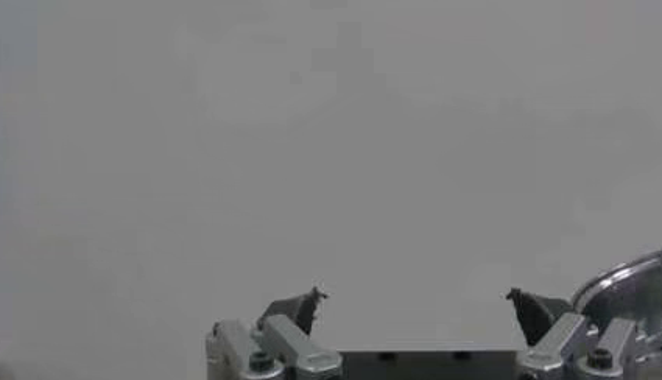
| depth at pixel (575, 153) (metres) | 0.559 |
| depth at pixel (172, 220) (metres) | 0.632 |
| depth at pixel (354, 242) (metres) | 0.607 |
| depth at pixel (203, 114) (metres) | 0.611 |
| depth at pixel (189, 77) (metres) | 0.608 |
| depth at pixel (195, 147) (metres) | 0.617 |
